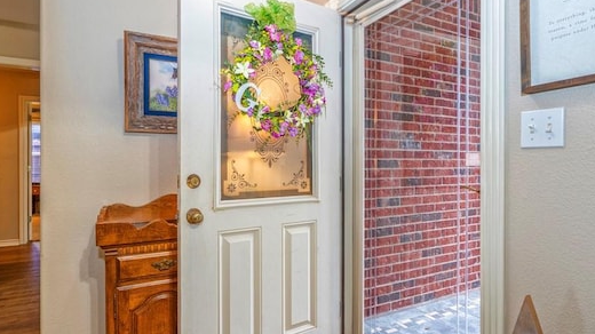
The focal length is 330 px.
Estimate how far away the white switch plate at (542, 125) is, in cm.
97.9
